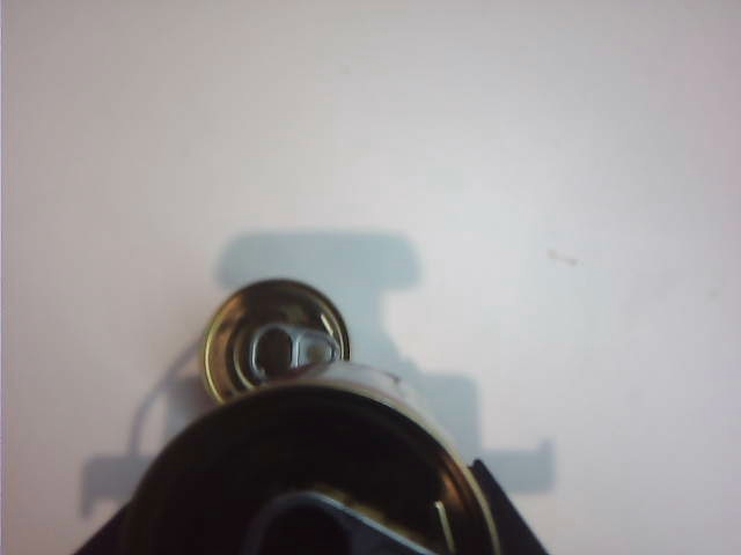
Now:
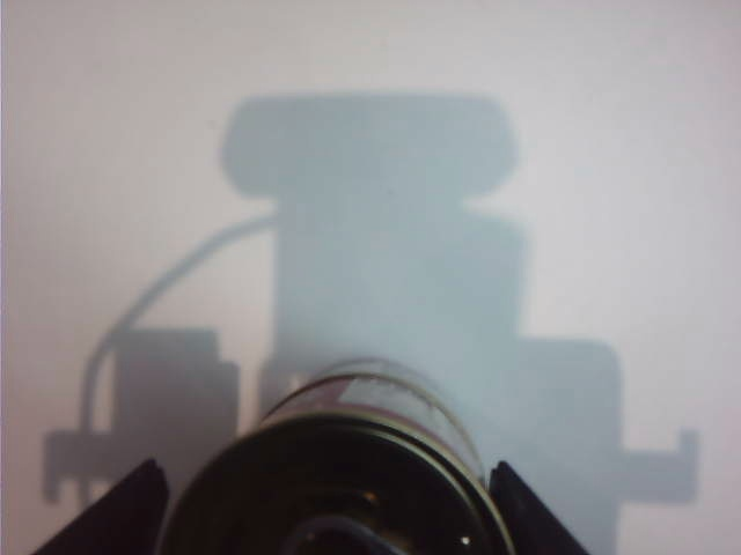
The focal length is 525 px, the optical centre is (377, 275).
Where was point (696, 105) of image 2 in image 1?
[480, 151]
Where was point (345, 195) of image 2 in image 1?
[271, 201]
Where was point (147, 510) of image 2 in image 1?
on the gripper
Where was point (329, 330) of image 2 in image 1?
hidden
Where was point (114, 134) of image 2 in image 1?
[117, 163]
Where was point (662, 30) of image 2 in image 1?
[460, 110]
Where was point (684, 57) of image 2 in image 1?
[473, 124]
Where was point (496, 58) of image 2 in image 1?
[364, 123]
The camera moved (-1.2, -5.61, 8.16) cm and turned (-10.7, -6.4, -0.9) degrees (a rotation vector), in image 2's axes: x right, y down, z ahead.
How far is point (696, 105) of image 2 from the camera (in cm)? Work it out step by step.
In image 1: (480, 151)
Lens distortion: small
Corrected for the turn = (480, 151) rotated by (10.7, 6.4, 0.9) degrees = (555, 38)
Disparity in x = 555 - 696 = -141 px
Pixels from centre = 555 - 377 = 178 px
Depth = (focal length · move right - pixels from centre · move ahead) / disparity = (525 · (-1.2) - 178 · 8.16) / (-141) = (-630 - 1452.48) / (-141) = -2082.48 / (-141) = 14.8 cm
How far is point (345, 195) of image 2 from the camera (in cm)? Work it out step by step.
In image 1: (271, 201)
Lens distortion: small
Corrected for the turn = (271, 201) rotated by (10.7, 6.4, 0.9) degrees = (330, 98)
Disparity in y = 98 - 195 = -97 px
Pixels from centre = 98 - 275 = -177 px
Depth = (focal length · move down - pixels from centre · move ahead) / disparity = (525 · (-5.61) - (-177) · 8.16) / (-97) = (-2945.25 - (-1444.32)) / (-97) = -1500.93 / (-97) = 15.5 cm
